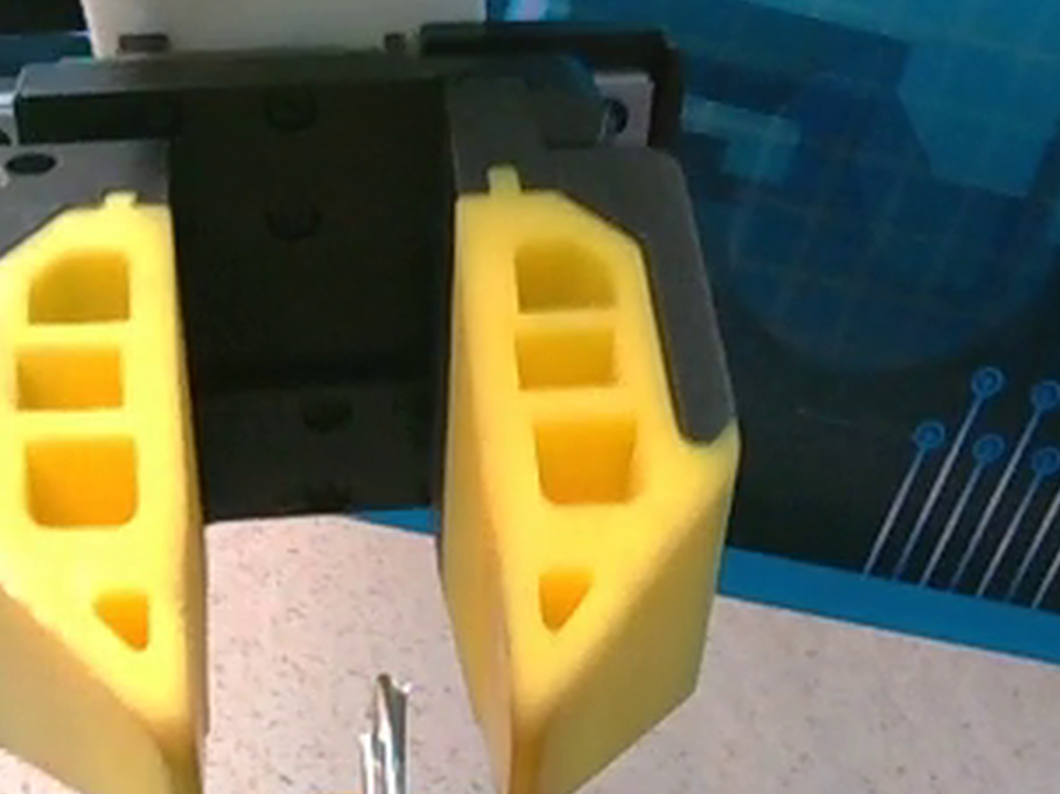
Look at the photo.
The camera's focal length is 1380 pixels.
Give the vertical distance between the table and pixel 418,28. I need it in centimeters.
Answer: 33.1 centimetres
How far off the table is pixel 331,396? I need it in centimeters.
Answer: 28.2 centimetres
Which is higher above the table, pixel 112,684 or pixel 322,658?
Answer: pixel 112,684
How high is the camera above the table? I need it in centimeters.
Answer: 36.2 centimetres
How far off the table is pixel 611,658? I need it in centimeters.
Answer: 29.6 centimetres
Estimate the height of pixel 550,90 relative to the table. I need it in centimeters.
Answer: 33.0 centimetres
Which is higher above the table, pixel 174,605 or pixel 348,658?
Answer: pixel 174,605
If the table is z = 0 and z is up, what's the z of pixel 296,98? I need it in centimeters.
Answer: 32.2 centimetres
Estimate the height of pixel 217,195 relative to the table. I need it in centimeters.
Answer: 30.8 centimetres
